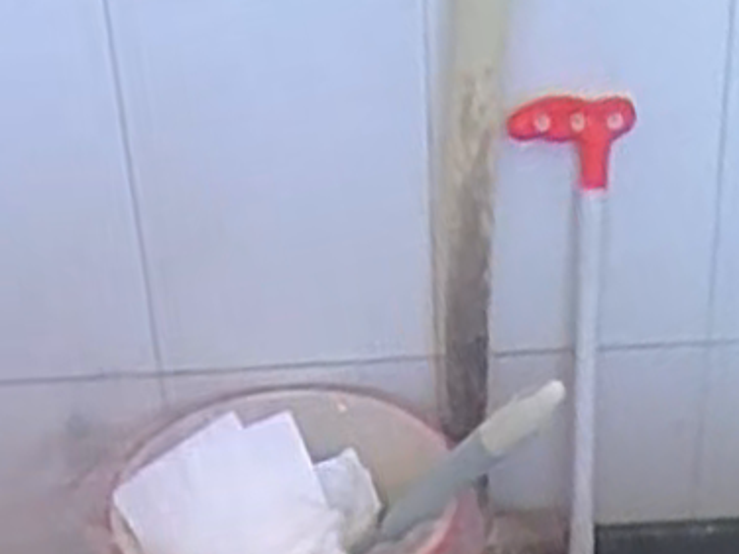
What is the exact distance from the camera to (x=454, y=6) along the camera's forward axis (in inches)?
35.78

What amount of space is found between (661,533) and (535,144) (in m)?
0.358

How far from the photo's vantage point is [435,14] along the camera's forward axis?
3.051 ft

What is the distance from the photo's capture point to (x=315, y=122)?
104.4 cm

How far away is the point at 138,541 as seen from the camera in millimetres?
943

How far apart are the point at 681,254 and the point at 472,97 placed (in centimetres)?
22.5

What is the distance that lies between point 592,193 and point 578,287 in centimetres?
8.3

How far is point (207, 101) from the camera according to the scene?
1.027 meters

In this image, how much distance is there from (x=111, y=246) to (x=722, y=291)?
501 millimetres

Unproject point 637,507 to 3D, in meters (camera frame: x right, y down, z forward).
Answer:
(0.208, 0.179, 1.103)

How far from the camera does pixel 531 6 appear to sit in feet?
2.923

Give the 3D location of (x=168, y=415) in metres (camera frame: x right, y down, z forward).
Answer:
(-0.142, 0.098, 1.032)

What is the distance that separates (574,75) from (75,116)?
371 millimetres

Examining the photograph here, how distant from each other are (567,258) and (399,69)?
174 mm

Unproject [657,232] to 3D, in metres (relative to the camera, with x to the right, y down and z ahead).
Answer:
(0.199, -0.031, 0.981)

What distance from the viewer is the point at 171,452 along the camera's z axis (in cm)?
100.4

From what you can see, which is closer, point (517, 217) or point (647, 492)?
point (517, 217)

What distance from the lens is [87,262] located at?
3.992ft

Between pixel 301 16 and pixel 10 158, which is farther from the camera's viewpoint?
pixel 10 158

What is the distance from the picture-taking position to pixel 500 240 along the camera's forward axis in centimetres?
97.4
